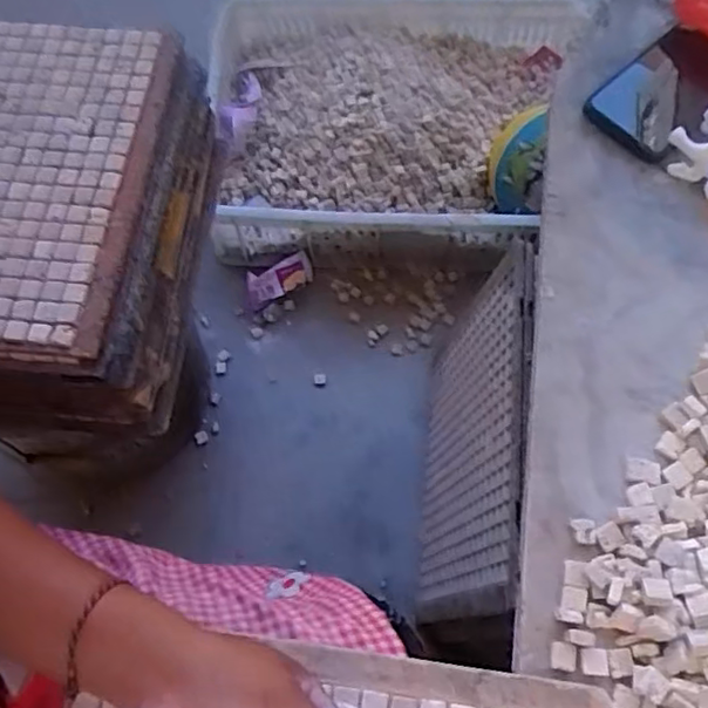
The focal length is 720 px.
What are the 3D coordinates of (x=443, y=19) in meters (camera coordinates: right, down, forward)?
(0.145, -0.542, 1.160)

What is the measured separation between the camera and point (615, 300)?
545mm

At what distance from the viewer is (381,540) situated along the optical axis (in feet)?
3.135

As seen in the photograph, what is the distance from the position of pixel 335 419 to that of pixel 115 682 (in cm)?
68.5

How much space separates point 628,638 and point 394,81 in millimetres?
860

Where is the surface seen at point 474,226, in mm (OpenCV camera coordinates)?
(173, -183, 1030)

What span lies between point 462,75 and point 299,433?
0.637 m

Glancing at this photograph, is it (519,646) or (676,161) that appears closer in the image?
(519,646)

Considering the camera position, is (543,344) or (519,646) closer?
(519,646)

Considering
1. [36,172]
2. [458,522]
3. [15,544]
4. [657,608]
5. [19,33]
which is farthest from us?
[458,522]

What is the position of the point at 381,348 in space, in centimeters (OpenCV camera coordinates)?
(4.2, -0.8, 109.5)

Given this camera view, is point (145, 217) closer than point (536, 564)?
No

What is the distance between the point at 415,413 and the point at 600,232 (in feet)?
1.699

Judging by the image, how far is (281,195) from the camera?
42.63 inches

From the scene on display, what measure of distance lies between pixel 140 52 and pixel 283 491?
0.592 metres

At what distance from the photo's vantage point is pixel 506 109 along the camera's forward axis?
1154mm

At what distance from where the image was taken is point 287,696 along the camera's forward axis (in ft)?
1.193

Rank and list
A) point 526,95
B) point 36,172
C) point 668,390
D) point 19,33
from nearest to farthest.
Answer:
point 668,390 < point 36,172 < point 19,33 < point 526,95

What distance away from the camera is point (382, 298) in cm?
115.2

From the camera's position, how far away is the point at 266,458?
101.1 centimetres

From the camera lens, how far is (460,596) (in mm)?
737

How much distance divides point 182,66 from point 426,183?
49.3 centimetres

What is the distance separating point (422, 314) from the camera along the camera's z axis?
111.4cm
